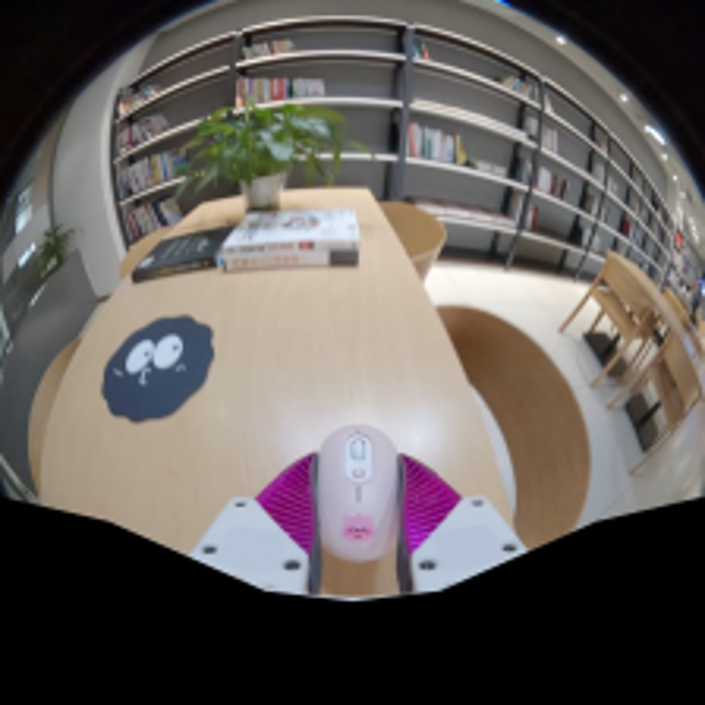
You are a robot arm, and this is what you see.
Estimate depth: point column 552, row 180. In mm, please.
1606
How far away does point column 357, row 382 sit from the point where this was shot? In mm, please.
324
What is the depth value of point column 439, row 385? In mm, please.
325
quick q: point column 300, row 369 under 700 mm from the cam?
yes
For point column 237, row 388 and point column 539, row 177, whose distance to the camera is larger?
point column 539, row 177
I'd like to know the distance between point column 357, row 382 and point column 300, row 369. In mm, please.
71
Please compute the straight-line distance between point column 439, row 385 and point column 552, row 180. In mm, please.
2691
